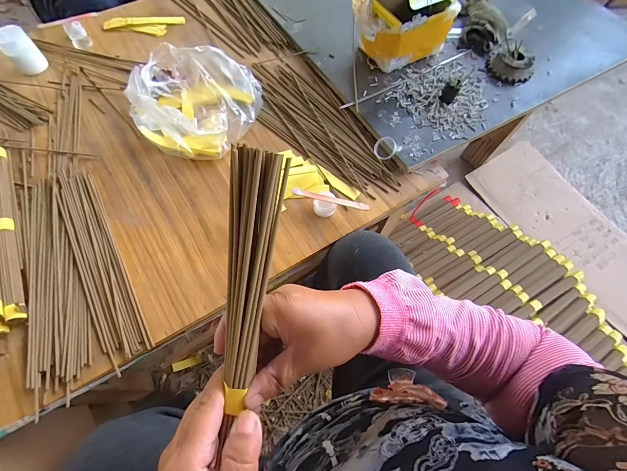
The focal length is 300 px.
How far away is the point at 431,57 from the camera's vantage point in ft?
2.092

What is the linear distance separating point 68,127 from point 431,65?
0.711 metres

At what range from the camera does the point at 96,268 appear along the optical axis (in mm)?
424

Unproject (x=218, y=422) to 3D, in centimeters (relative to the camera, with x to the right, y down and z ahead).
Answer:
(-6.3, 12.3, 19.2)

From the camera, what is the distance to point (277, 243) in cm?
46.2

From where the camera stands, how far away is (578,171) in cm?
109.0

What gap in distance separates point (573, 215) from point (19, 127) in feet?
4.763

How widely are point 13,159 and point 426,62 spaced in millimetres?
789

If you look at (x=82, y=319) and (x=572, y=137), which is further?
(x=572, y=137)

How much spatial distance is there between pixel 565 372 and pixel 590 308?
0.651 m

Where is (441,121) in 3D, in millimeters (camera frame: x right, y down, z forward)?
(232, -208, 561)

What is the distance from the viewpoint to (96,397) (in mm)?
522

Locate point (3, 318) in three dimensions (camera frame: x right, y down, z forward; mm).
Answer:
(-402, 107, 368)

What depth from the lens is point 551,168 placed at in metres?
1.075

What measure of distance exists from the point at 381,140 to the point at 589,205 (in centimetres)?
93.3

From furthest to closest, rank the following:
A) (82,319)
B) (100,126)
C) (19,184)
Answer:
1. (100,126)
2. (19,184)
3. (82,319)

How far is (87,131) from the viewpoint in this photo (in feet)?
1.755

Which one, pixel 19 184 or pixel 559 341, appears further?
pixel 19 184

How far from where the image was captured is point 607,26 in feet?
2.387

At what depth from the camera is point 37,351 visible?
0.368 m

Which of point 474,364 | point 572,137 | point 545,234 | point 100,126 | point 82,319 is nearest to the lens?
point 474,364

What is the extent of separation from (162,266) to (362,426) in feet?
1.126

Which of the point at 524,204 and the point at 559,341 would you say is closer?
the point at 559,341
